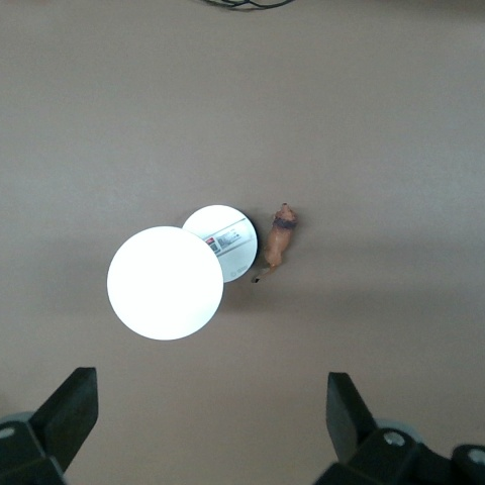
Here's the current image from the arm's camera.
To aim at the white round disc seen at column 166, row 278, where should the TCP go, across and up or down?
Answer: 0.063 m to the left / 0.009 m up
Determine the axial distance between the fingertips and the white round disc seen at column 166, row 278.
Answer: About 0.237 m
